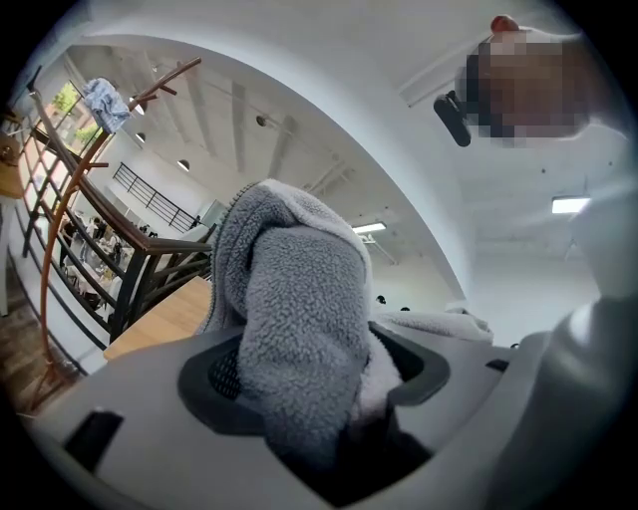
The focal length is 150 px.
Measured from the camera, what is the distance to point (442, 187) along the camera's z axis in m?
1.387

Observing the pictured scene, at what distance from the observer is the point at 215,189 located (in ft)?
15.568

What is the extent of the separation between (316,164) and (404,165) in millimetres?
2412

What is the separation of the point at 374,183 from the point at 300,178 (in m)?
3.190

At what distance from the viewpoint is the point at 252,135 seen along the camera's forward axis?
3.052 meters

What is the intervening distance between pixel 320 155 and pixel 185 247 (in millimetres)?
2821

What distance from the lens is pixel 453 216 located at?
1.512 meters

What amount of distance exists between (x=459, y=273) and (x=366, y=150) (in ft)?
6.520

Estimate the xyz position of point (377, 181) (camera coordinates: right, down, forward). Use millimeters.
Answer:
(455, -550, 1071)

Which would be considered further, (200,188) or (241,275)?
(200,188)

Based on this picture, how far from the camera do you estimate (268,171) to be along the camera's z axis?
13.906 ft

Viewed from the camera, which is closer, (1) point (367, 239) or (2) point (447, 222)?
(2) point (447, 222)

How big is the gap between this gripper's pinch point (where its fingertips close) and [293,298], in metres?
0.056

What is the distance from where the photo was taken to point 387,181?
1.015 metres

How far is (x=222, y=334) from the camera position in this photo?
0.066 meters

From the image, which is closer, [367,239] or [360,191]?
[360,191]

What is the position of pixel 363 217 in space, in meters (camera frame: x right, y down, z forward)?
(1.185, -0.921, 3.882)

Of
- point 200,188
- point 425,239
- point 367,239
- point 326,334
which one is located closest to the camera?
point 326,334

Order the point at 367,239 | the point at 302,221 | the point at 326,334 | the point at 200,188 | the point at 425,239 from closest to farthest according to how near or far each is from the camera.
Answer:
the point at 326,334 < the point at 302,221 < the point at 425,239 < the point at 367,239 < the point at 200,188

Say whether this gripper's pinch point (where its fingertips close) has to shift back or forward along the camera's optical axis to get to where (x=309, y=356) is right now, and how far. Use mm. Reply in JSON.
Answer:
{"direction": "back", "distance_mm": 50}

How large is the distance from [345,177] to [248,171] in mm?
3830

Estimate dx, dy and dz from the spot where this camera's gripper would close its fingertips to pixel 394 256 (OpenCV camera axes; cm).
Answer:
(209.0, 7.5, 382.9)

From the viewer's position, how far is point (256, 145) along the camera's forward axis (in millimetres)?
3356

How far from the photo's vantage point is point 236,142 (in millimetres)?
3359

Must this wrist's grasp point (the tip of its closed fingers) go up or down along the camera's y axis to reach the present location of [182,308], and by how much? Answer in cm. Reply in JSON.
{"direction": "down", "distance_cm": 25.7}

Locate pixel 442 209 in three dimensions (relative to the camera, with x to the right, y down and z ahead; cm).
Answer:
(137.7, -47.5, 137.6)

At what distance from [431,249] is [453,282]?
891 millimetres
